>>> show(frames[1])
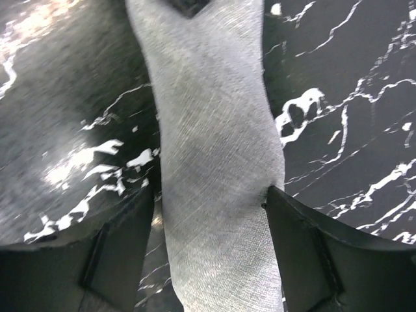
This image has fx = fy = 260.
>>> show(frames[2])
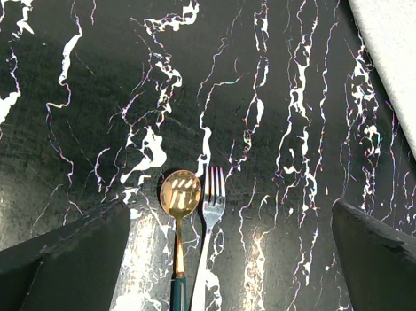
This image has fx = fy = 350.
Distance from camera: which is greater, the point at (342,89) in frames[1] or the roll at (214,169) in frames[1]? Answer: the point at (342,89) in frames[1]
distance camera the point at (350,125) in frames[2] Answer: 442 mm
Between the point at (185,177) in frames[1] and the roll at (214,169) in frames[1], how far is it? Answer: 15 mm
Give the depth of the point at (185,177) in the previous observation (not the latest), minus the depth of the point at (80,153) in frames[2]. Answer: -182 mm
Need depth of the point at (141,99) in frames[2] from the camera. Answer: 336 mm
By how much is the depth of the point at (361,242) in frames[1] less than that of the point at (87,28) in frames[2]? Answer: 252 mm
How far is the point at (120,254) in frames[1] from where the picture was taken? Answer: 97 mm
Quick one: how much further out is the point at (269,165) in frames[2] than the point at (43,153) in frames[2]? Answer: 87 mm
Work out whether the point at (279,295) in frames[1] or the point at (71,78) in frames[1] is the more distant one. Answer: the point at (279,295) in frames[1]
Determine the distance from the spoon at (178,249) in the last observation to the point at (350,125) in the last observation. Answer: 274 mm
